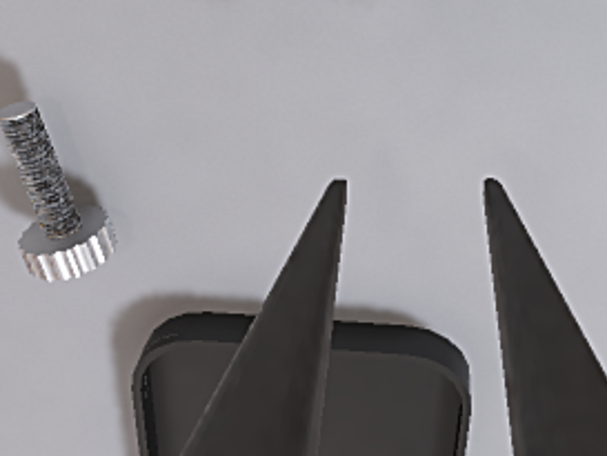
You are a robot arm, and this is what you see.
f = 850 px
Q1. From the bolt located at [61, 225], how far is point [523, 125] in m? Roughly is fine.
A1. 0.10

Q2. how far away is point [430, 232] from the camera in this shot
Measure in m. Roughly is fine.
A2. 0.20

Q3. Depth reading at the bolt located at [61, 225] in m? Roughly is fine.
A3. 0.19

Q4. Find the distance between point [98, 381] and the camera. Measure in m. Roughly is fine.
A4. 0.24

